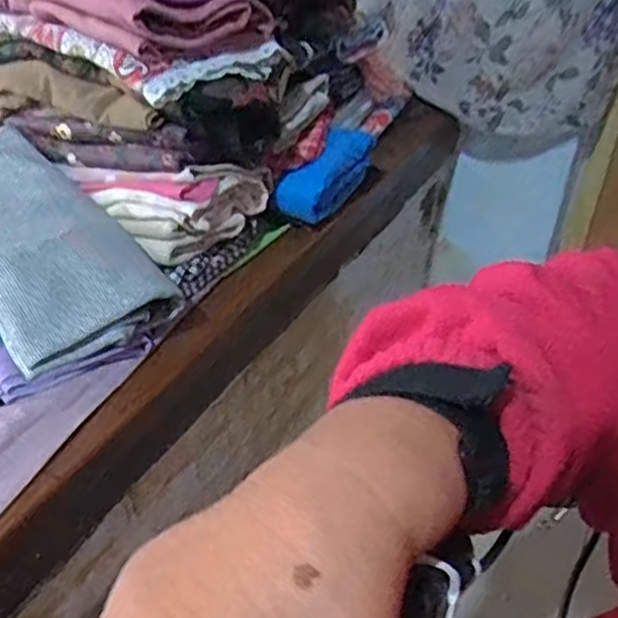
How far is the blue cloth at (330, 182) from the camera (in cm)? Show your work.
Opposite edges: (286, 217), (370, 134)
Actual size: about 14.7 cm
Size in pixels = sqrt((370 - 286)^2 + (217 - 134)^2) = 118 px
Focal length: about 710 px
Distance from the camera = focal length * actual size / size in pixels = 710 * 14.7 / 118 = 88.4 cm
